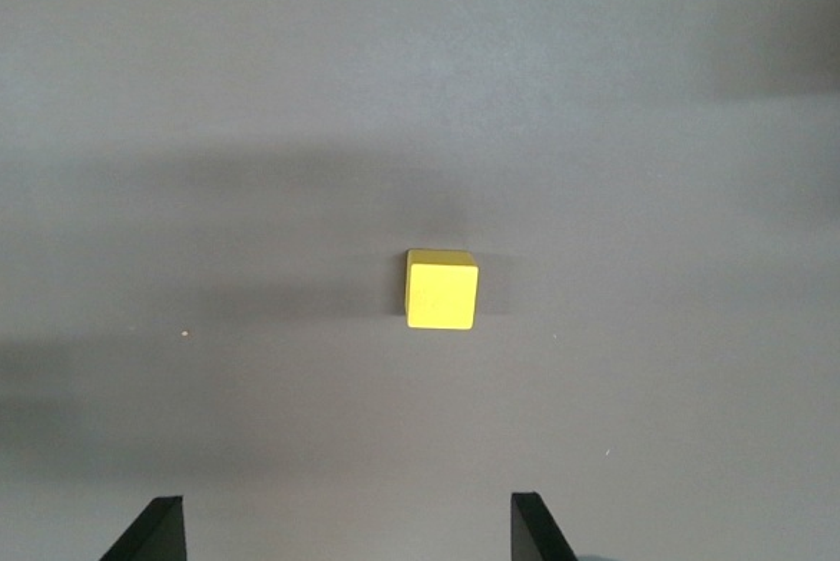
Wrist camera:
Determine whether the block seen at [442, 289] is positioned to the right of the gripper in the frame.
Yes
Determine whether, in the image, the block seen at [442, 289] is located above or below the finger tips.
Above
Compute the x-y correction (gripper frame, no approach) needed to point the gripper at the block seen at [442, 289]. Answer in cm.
5.6 centimetres to the right, 4.0 centimetres up
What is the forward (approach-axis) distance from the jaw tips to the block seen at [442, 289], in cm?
25.8 centimetres
